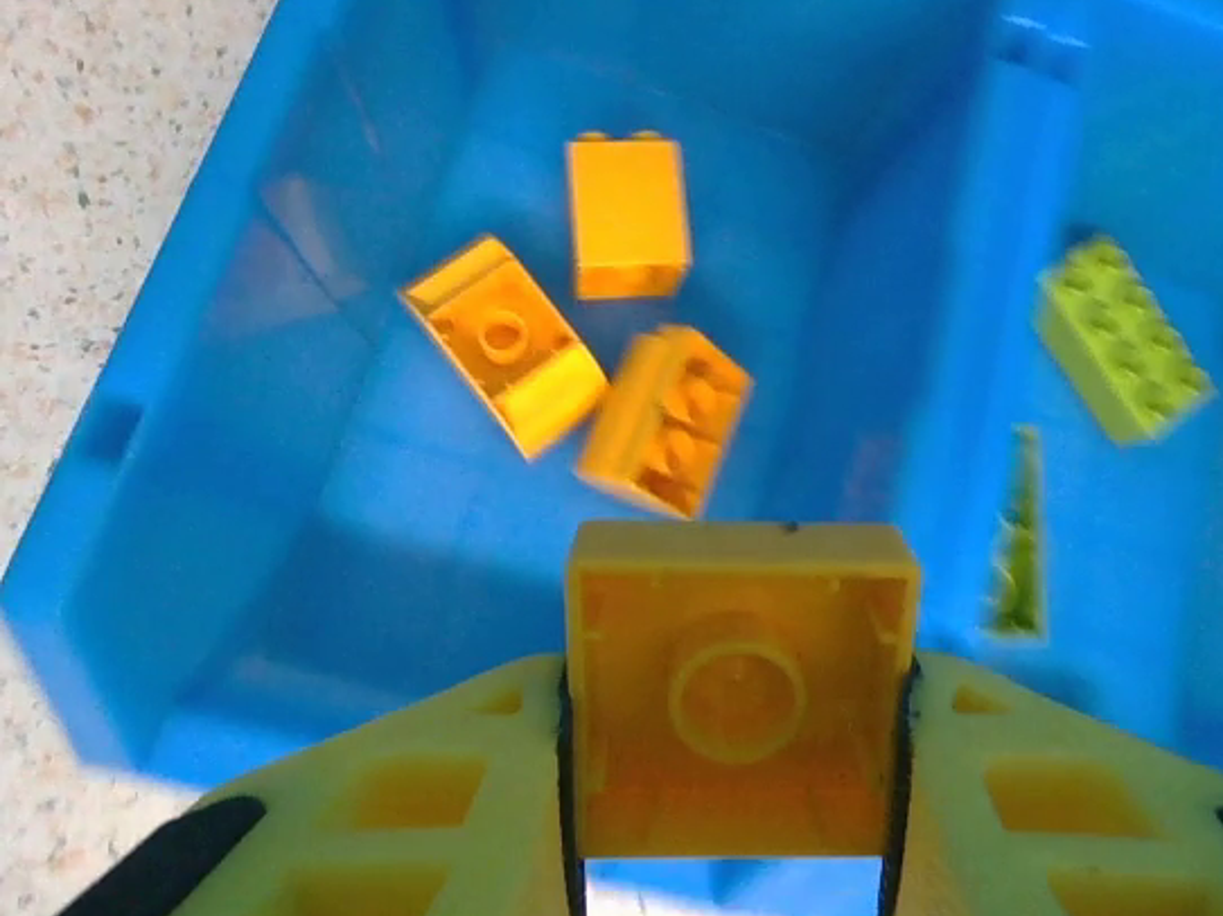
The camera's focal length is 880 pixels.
- Is the width of the orange lego @ (479, 305) above 50 millimeters?
- No
- Measure the orange lego @ (479, 305) for me, longest side. Answer in millimetres.
- 59 millimeters
- Along the viewing direction, how far away is the blue bin @ (914, 82)? Answer in millimetres.
- 242 millimeters
- What's the camera depth reading for the orange lego @ (479, 305)? Answer in millimetres.
- 250 millimeters
